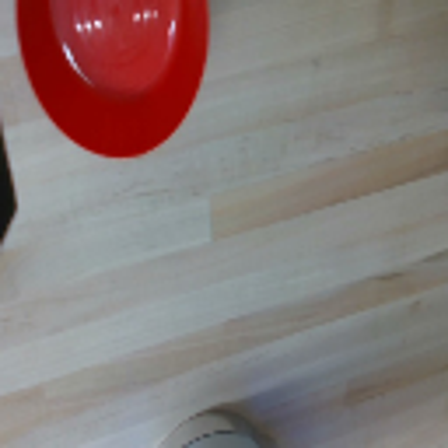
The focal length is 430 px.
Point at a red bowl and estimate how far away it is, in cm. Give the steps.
Position in the image: (113, 71)
Endpoints: (29, 78), (201, 78)
Span in the image = 201 - 29 = 172 px
True span: about 10.9 cm
Distance from the camera = focal length * true span / span in the image = 430 * 10.9 / 172 = 27.2 cm
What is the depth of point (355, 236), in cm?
40.1
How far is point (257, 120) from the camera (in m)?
0.340
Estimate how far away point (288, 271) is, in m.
0.397
